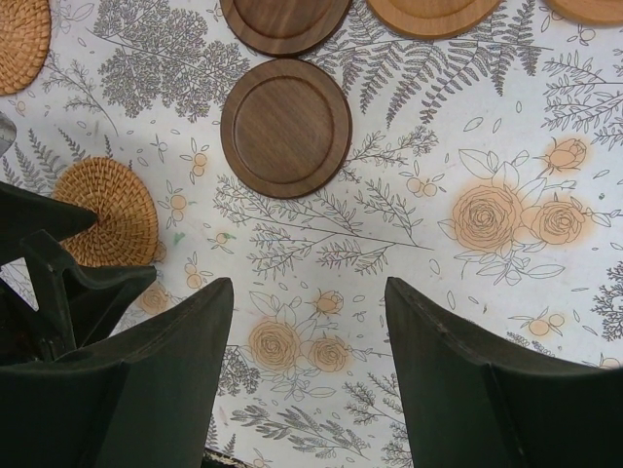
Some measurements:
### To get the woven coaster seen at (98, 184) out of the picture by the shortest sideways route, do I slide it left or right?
left

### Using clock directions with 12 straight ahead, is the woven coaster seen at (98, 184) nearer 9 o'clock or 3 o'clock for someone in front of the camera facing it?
3 o'clock

